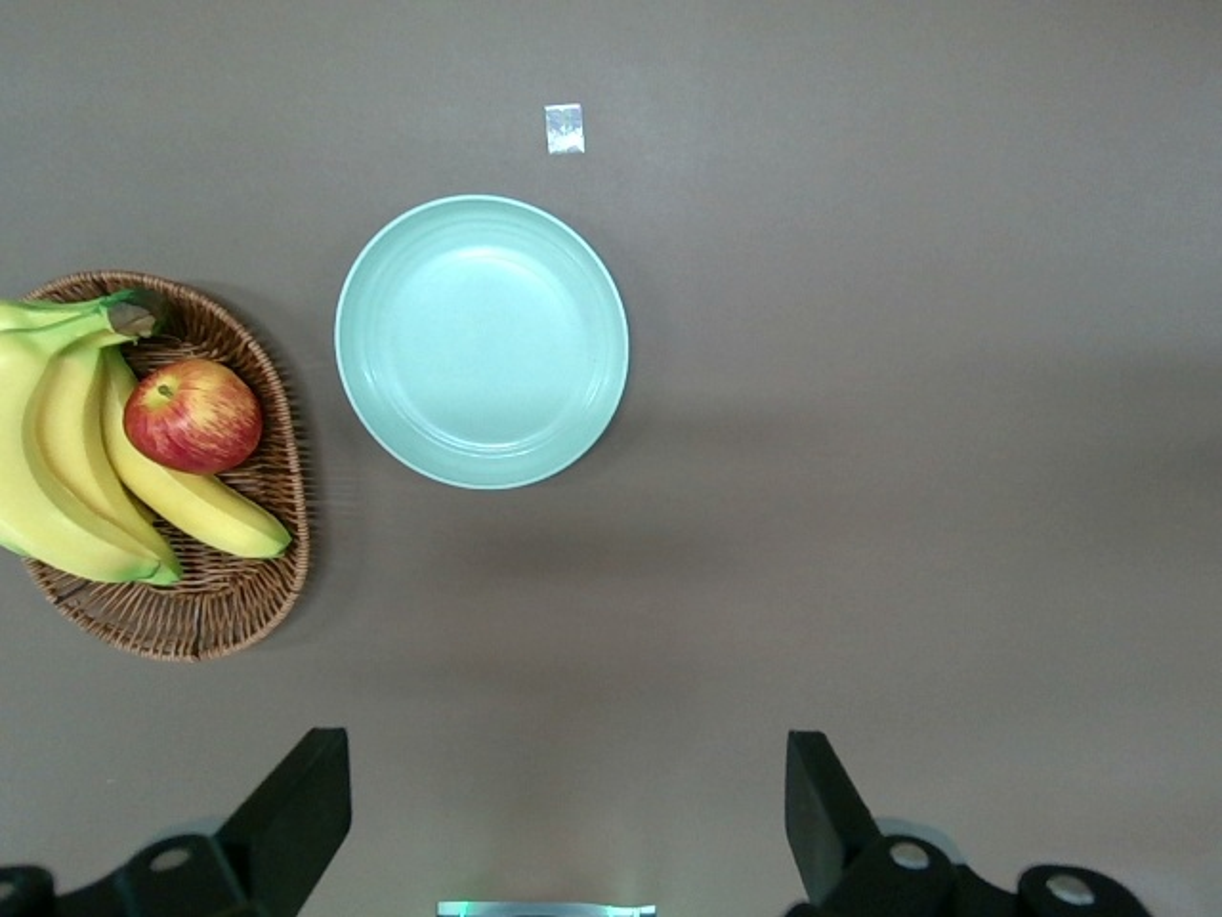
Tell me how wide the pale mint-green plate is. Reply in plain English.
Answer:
The span of the pale mint-green plate from edge to edge is 0.199 meters.
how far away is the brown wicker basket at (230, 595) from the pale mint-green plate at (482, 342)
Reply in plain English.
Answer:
The pale mint-green plate and the brown wicker basket are 0.275 meters apart.
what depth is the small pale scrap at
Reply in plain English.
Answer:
The depth of the small pale scrap is 0.487 meters.
